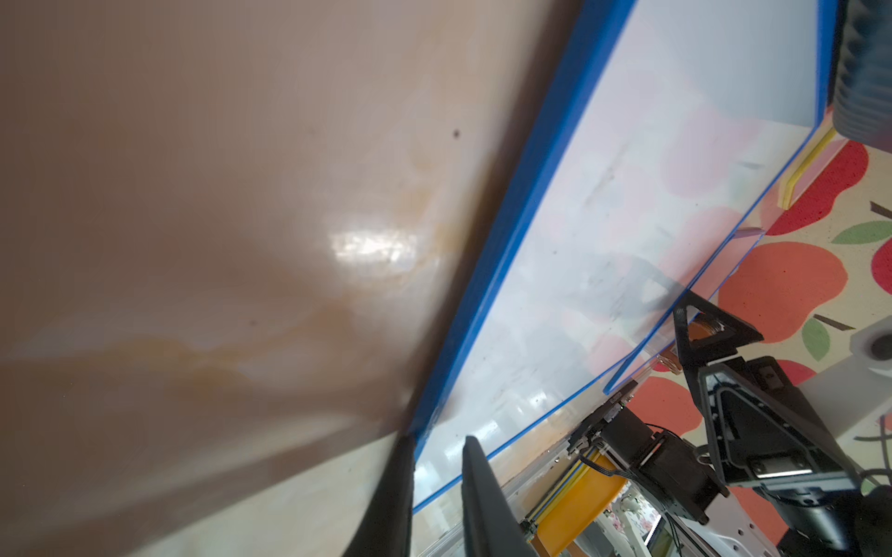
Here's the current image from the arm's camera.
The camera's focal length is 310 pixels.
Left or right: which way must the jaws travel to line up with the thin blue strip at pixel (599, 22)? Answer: right
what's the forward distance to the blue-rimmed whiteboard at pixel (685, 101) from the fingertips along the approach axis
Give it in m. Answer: 0.02
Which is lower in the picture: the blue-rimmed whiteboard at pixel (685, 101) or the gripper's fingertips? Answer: the gripper's fingertips
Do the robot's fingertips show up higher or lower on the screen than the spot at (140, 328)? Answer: lower
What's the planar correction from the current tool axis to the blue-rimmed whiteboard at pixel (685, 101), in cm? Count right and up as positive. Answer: (6, 9)
